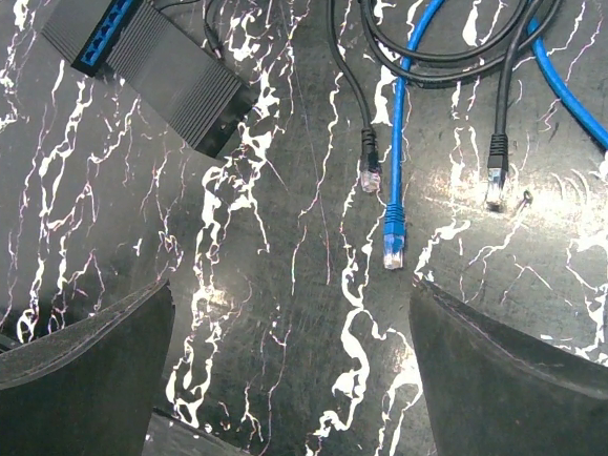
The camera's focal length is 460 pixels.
How far does the spot at pixel (103,405) lie from the point of view of this shot? In centimeters, please. Return JSON. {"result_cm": 9.4}
From where this photo was taken, how far away is the spot at pixel (361,130)? In centimeters, please. Return JSON. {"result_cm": 33.7}
Determine whether the spot at pixel (566,301) is positioned farther from the camera than the spot at pixel (197,98). Return JSON. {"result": false}
How far is the spot at pixel (176,410) from where the picture was taken? In centimeters, please. Return JSON. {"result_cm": 38.3}
